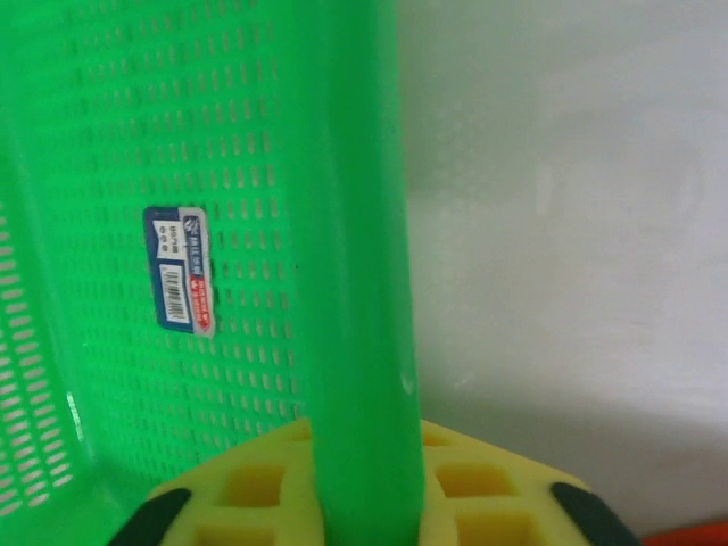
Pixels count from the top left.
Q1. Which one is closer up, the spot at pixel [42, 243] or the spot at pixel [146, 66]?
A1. The spot at pixel [146, 66]

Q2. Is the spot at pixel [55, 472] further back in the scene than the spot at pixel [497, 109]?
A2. Yes

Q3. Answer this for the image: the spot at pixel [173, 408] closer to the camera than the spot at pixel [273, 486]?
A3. No

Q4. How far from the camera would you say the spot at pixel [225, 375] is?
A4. 18.1cm

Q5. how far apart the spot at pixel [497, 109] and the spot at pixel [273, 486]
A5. 11.4cm

